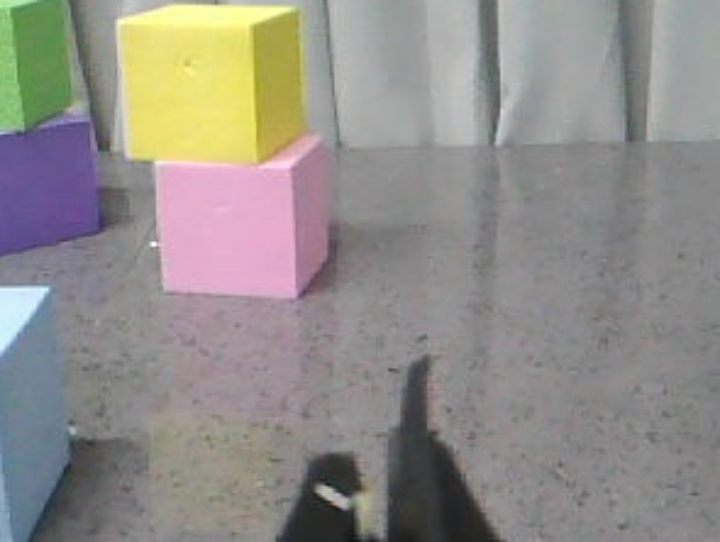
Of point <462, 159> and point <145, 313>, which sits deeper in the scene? point <462, 159>
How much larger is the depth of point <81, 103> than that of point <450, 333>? 30.4 cm
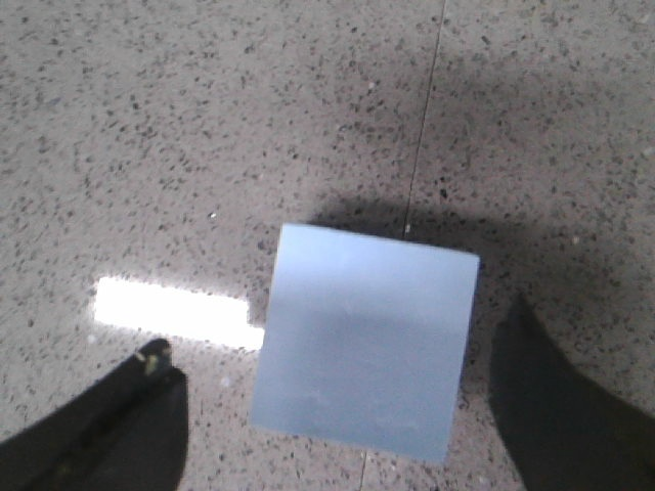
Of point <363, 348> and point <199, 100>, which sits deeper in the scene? point <199, 100>
